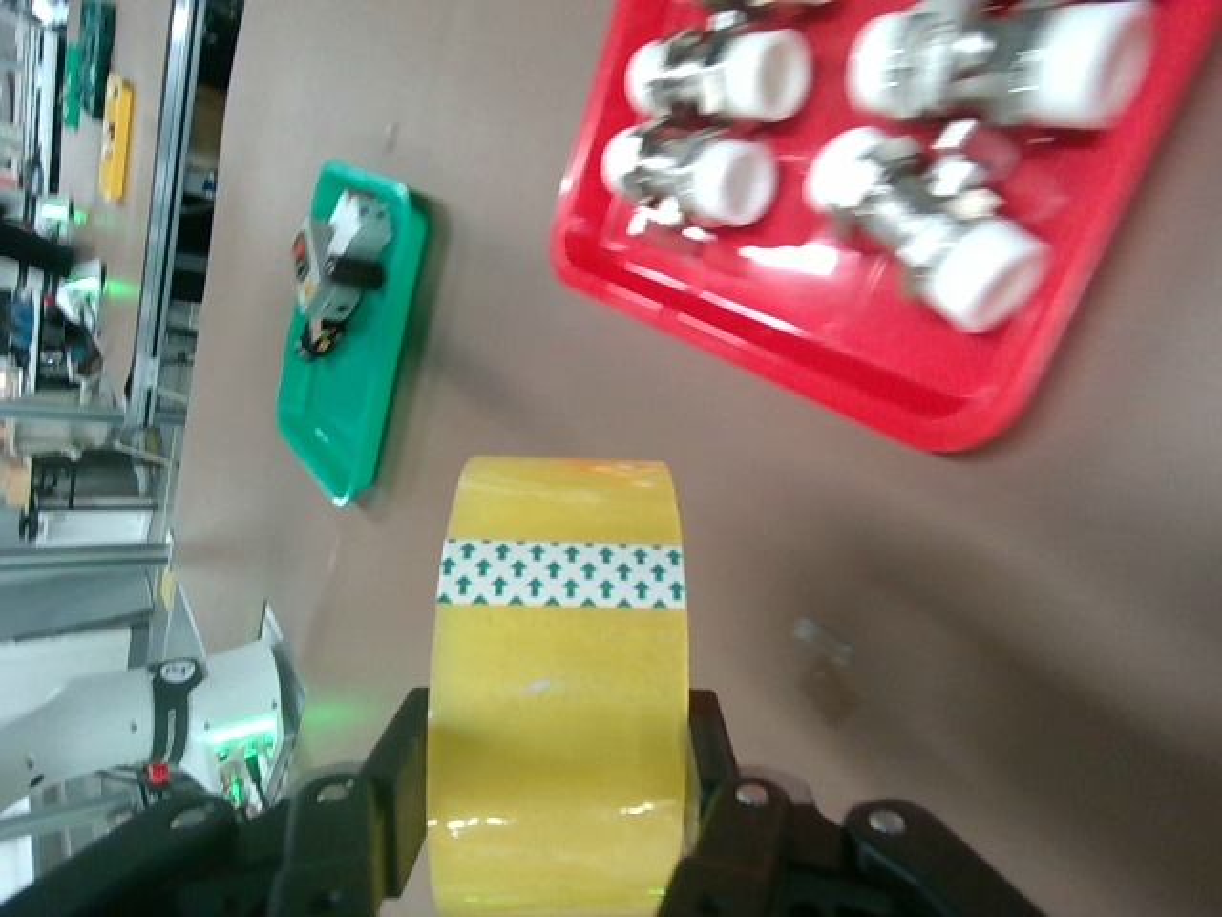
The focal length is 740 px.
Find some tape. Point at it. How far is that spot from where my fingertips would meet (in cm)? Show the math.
Where the fingertips would meet: at (567, 730), depth ~ 16.4 cm
Tape: at (558, 686), depth ~ 13.1 cm
Ahead = object depth - fingertip depth = 13.1 - 16.4 = -3.3 cm
Right of the fingertips ~ 0.1 cm
Down from the fingertips ~ -2.0 cm
Straight-line distance = sqrt(ahead**2 + right**2 + down**2) = sqrt((-3.3)**2 + 0.1**2 + (-2.0)**2) = 3.9 cm
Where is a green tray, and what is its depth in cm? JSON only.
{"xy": [333, 405], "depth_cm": 86.5}
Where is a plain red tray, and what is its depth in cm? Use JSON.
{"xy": [774, 297], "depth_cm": 40.1}
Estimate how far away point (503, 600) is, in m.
0.137
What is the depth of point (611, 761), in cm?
13.0
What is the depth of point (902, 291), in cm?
31.3
